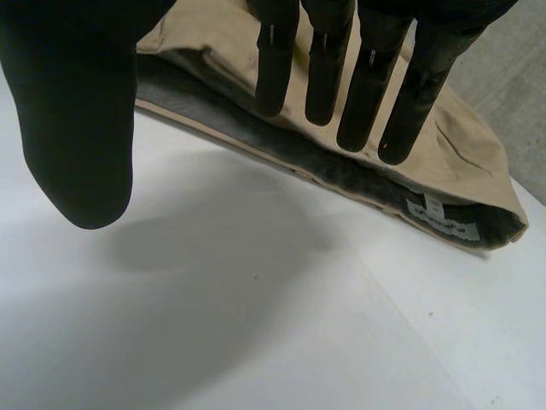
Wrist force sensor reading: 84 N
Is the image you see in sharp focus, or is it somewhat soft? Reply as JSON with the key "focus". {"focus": "somewhat soft"}
Tell me whether the spot @ <442, 220> is closer to the camera than the surface at <104, 393>. no
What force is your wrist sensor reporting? My wrist sensor is reporting a force of 84 N.
From this vantage point, how far off is the surface at <274, 291>? The depth is 15.2cm.
How far does the surface at <407, 390> sit from the surface at <364, 274>? I get 6.0cm.
What's the length of the vector from the spot @ <409, 195> to the spot @ <442, 220>? Just about 3.5cm.
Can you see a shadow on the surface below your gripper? Yes, there is a soft shadow on the surface.
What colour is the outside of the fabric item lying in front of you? The outside of the fabric item is tan.
